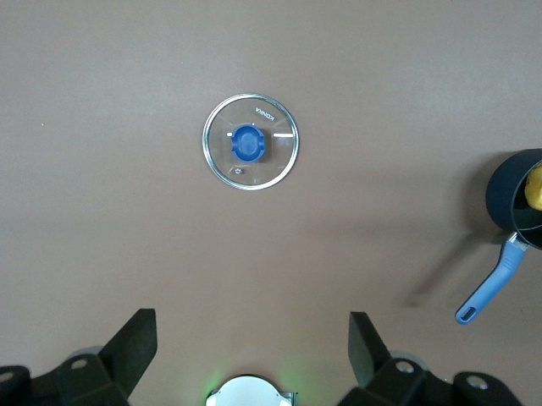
Q: How far into the scene is the point at [462, 332], counting from the camera (inches)? Tell me briefly.
A: 26.2 inches.
Q: How far does the camera sit from the point at [253, 202] (inches)? Answer in a sentence.
A: The depth is 24.5 inches.
Q: How long would a straight line from the point at [102, 121] to the lid at [251, 142] be (inches)? Answer in a sentence. If it isn't there, say unknown.
A: My estimate is 11.3 inches.
